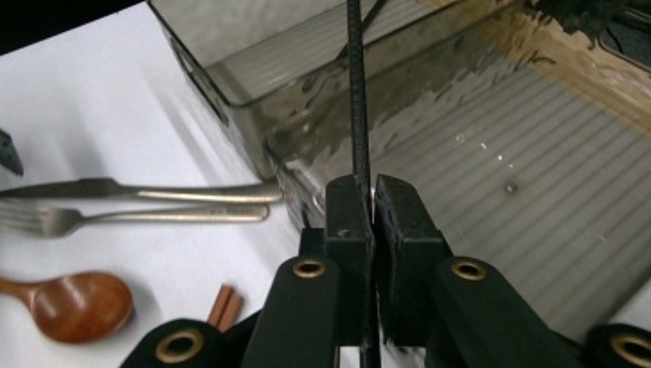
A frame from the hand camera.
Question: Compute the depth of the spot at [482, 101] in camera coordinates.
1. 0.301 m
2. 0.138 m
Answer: 1

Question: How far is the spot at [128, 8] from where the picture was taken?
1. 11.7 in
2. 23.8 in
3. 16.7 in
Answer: 3

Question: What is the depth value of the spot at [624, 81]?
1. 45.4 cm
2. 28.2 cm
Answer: 2

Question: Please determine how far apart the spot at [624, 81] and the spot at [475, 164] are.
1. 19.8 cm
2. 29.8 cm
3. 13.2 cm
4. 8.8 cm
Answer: 3

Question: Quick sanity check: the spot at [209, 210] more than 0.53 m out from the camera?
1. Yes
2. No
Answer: 2

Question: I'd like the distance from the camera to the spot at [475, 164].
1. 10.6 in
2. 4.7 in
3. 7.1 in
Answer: 1

